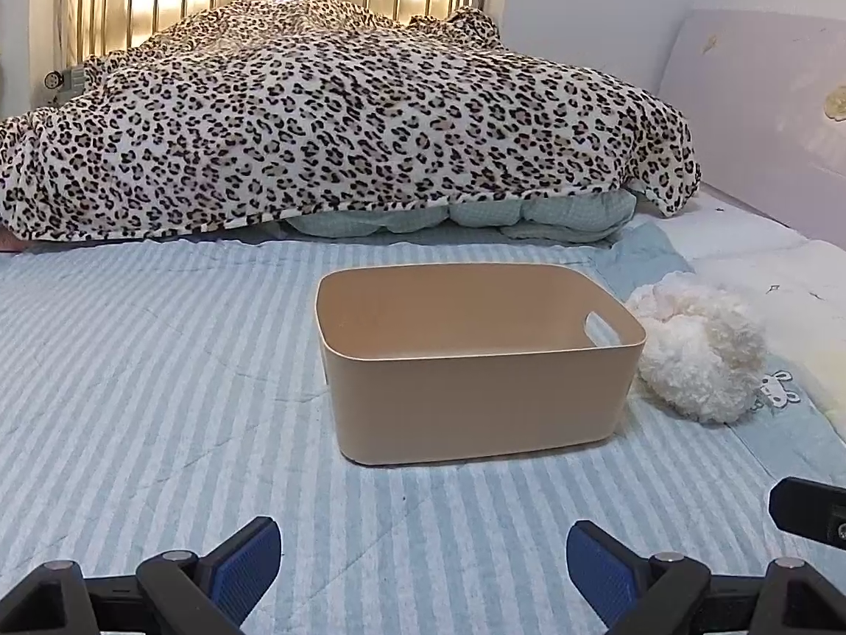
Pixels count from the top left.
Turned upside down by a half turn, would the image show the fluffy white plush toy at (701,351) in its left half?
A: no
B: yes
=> B
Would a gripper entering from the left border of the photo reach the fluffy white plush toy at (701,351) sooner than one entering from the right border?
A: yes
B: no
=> B
